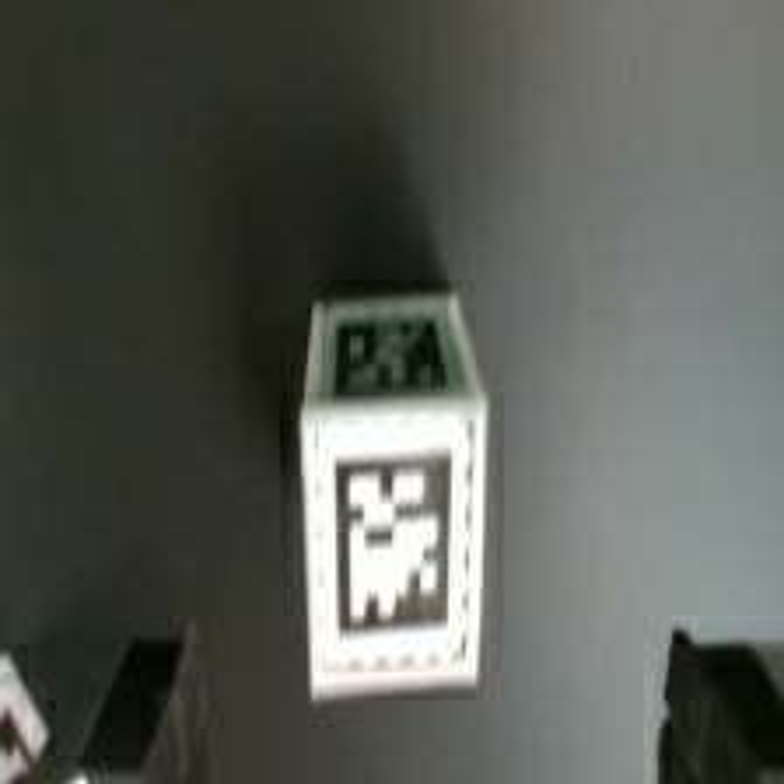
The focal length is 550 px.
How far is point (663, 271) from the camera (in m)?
0.122
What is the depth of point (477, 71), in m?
0.109
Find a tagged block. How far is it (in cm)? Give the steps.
Location: (393, 425)
Opposite edges: (306, 497), (481, 497)
Size in pixels = 481 − 306 = 175 px
Actual size ≈ 3.0 cm
Distance = focal length × actual size ÷ size in pixels = 550 × 3.0 ÷ 175 = 9.4 cm
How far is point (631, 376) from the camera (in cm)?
12.7
